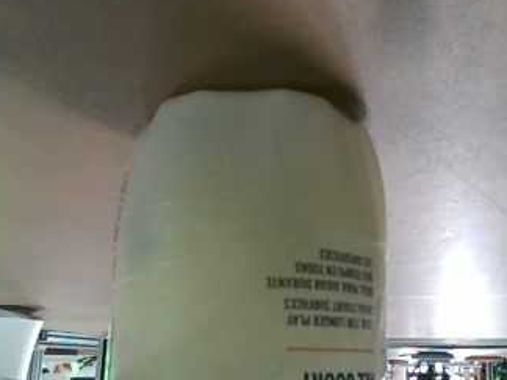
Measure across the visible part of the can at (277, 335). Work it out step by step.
Physical size ~ 6.6 cm
Opposite edges: (110, 335), (384, 335)
Size in pixels = 384 - 110 = 274 px
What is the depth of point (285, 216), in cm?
13.6
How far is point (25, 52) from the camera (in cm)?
13.7
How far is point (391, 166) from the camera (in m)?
0.215
